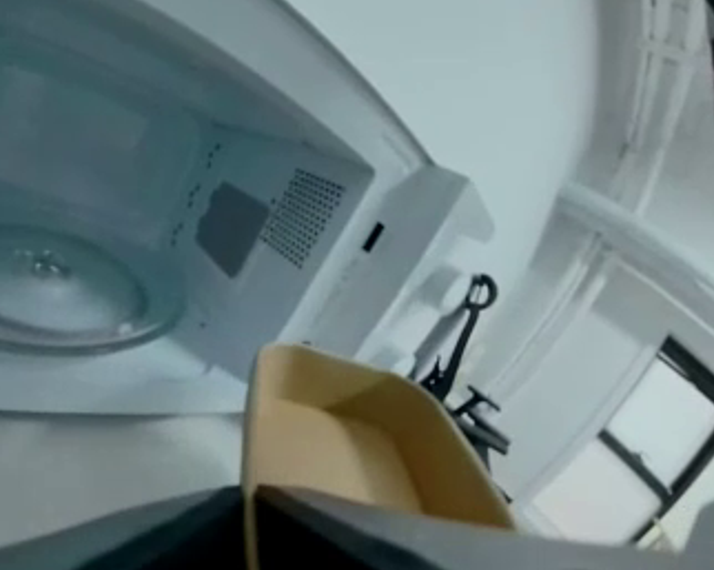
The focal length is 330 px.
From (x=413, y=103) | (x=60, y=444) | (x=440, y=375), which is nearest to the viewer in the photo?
(x=60, y=444)

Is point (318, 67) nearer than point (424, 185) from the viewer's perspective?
Yes

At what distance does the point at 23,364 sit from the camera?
0.365 ft

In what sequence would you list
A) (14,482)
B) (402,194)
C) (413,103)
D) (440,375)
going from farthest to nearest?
(440,375)
(413,103)
(402,194)
(14,482)

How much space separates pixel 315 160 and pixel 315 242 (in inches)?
2.77

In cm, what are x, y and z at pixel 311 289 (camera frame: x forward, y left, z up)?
(24.0, 3.2, -0.3)

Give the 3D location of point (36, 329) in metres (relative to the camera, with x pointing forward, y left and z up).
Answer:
(0.142, 0.193, -0.023)

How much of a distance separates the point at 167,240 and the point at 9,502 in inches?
13.91

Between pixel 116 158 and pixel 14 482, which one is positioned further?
pixel 116 158

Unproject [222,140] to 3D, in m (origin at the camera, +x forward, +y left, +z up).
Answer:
(0.360, 0.146, 0.174)

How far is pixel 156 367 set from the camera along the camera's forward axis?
195 millimetres

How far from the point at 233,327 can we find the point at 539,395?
106.45 inches

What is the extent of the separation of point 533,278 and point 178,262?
298.4 cm

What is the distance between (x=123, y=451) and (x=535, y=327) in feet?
9.397

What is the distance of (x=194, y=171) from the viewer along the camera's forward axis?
1.249 ft

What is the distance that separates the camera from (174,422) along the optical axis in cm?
21.2

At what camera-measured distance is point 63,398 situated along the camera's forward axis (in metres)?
0.134

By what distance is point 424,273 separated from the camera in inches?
10.49

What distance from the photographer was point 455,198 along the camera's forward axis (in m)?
0.246

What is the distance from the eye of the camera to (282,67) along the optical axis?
5.72 inches

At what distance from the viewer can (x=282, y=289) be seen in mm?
251

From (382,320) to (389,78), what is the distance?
0.649m
